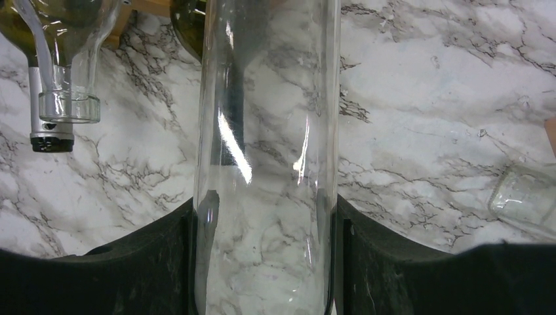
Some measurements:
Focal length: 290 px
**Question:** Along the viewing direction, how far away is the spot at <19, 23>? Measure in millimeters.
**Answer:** About 222 mm.

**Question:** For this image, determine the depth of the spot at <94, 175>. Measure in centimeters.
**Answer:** About 32 cm.

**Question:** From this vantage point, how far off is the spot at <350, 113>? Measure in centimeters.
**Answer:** About 28 cm.

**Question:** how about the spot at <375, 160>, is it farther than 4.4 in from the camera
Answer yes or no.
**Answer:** Yes.

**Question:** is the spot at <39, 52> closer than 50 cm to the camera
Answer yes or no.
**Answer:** Yes.

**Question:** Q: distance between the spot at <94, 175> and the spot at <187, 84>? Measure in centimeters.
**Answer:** About 15 cm.

